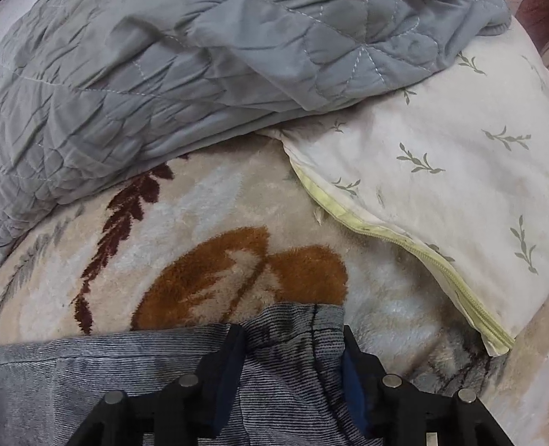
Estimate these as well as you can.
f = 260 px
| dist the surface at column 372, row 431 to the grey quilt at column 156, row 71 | 7.1 inches. |
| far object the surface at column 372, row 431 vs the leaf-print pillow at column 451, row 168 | The leaf-print pillow at column 451, row 168. |
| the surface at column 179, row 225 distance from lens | 6.5 inches. |
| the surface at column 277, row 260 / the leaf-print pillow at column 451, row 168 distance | 4.1 inches. |
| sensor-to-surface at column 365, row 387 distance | 2.6 inches. |
